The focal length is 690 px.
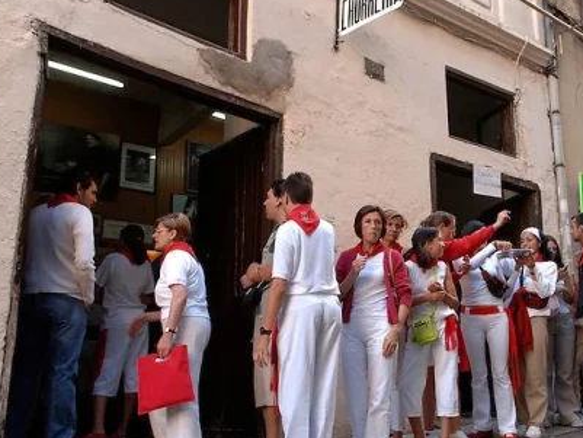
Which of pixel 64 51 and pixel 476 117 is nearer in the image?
pixel 64 51

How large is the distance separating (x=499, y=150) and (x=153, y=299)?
486 cm

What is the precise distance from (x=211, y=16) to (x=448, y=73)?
3.12 metres

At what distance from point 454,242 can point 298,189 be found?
65.5 inches

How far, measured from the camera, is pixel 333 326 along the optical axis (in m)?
4.43

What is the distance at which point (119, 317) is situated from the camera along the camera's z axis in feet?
19.2

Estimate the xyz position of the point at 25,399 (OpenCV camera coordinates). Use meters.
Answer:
(-1.73, 1.18, 4.66)

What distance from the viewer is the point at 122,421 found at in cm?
572

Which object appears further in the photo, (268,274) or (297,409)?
(268,274)

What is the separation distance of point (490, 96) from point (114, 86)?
15.3 feet

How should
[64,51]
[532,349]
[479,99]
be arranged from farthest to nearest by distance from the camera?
[479,99]
[532,349]
[64,51]

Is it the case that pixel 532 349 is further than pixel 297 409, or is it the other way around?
pixel 532 349

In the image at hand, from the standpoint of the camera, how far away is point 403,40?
754cm

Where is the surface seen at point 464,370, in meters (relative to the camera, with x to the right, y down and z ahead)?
(1.39, 1.22, 5.45)

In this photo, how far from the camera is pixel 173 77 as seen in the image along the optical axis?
17.8 feet

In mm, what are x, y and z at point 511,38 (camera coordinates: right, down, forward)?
(2860, -2352, 8763)

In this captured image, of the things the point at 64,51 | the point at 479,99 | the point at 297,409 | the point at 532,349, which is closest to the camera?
the point at 297,409

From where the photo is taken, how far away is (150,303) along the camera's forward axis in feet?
20.6

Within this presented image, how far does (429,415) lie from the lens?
5.86 meters

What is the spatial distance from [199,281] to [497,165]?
192 inches

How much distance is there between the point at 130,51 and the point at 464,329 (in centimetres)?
357

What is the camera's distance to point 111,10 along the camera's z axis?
16.9 feet

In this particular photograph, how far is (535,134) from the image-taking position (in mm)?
8933
